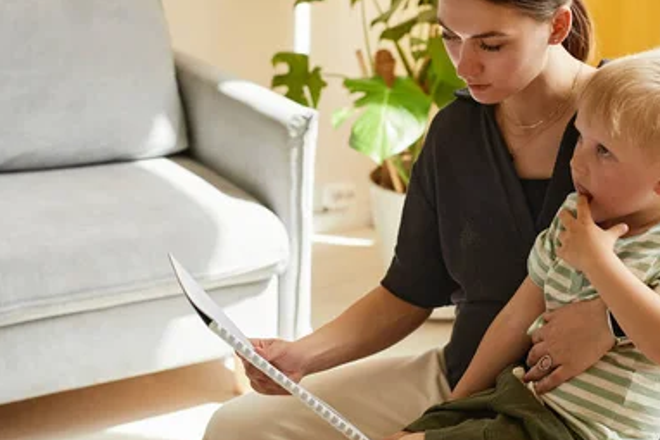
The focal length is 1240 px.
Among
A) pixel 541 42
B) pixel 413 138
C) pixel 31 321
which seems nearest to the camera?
pixel 541 42

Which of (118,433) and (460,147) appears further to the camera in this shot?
(118,433)

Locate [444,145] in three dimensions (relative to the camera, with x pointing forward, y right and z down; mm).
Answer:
(1644, 153, -99)

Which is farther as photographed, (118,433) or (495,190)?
(118,433)

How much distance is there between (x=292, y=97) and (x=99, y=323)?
3.09 ft

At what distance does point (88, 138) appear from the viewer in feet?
9.48

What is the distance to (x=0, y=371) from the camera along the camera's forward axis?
245cm

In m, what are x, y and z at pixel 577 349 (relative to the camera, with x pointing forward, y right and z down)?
(1.36, 0.27, 0.14)

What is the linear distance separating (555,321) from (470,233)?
0.78 ft

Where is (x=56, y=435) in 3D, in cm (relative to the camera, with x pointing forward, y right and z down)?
(263, -57, 45)

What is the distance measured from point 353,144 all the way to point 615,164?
168 centimetres

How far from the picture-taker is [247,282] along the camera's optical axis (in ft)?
8.76

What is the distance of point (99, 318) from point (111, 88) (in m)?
0.65

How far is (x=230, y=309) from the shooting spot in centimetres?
267

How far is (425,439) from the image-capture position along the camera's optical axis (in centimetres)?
141

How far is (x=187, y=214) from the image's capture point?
2.60 meters

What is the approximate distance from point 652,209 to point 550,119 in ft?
0.76

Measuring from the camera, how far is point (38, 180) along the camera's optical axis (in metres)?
2.79

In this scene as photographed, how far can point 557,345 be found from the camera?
1.38 metres

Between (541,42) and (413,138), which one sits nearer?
(541,42)

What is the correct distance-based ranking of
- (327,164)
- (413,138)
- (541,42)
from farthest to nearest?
(327,164) > (413,138) > (541,42)

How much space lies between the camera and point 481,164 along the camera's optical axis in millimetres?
1608

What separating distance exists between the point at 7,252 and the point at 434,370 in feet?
3.45
